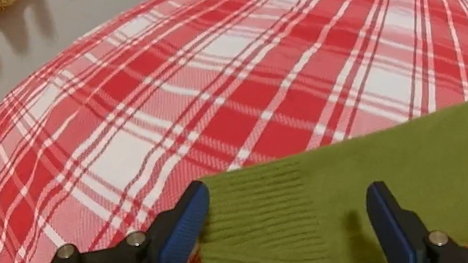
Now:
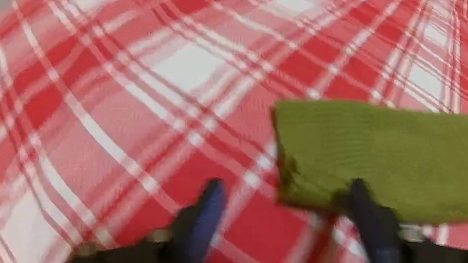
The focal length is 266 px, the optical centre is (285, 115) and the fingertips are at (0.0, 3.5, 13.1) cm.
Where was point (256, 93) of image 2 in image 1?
[182, 171]
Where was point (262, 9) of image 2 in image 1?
[190, 67]
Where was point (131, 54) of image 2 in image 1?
[75, 159]
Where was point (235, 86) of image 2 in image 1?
[161, 169]
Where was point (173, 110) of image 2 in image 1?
[110, 208]
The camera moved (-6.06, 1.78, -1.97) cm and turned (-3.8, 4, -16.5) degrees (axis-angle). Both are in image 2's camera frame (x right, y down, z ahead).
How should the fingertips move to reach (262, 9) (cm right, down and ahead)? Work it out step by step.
In image 1: (190, 67)
Lens distortion: small
Without the rotation = (190, 67) rotated by (3.8, -4, 16.5) degrees = (188, 18)
Parallax in x = 188 - 262 = -74 px
Pixels from centre = 188 - 285 = -97 px
Depth = (focal length * move right - pixels from centre * move ahead) / parallax = (266 * (-6.06) - (-97) * (-1.97)) / (-74) = (-1611.96 - 191.09) / (-74) = -1803.05 / (-74) = 24.4 cm
Right of the camera: about -2.3 cm
Down from the camera: about -10.3 cm
From the fingertips = (right, down, depth) - fingertips = (-2.3, -10.3, 24.4) - (0.0, 3.5, 13.1) = (-2.3, -13.8, 11.3) cm
Between the fingers? no
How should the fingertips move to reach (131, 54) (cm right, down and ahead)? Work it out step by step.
In image 1: (75, 159)
Lens distortion: too large to triangulate
Depth: about 15.7 cm
Right of the camera: about -10.6 cm
Down from the camera: about -4.2 cm
From the fingertips = (right, down, depth) - fingertips = (-10.6, -4.2, 15.7) - (0.0, 3.5, 13.1) = (-10.6, -7.7, 2.6) cm
Between the fingers? no
